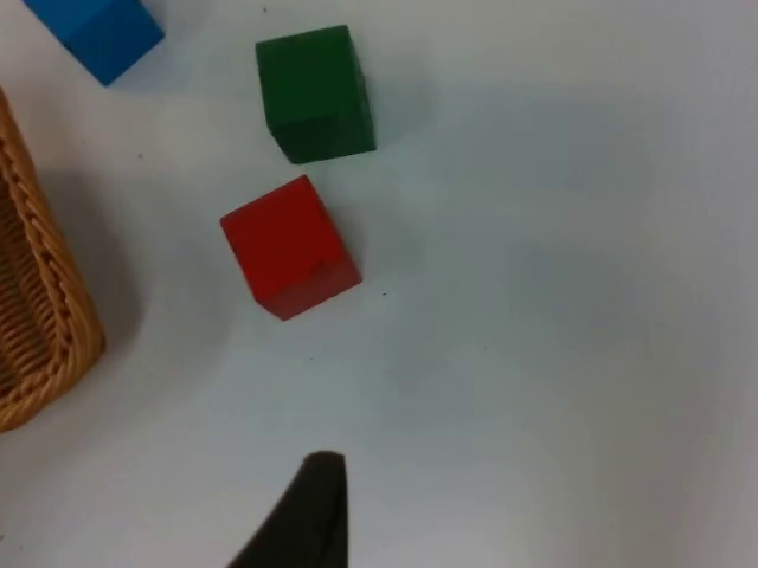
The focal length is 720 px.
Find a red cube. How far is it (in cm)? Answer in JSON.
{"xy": [288, 247], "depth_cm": 34.9}
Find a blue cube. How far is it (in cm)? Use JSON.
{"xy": [96, 31], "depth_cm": 40.6}
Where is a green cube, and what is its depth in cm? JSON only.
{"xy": [313, 91], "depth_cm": 36.9}
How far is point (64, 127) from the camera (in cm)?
44.2
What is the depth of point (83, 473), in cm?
38.9
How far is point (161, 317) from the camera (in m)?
0.40
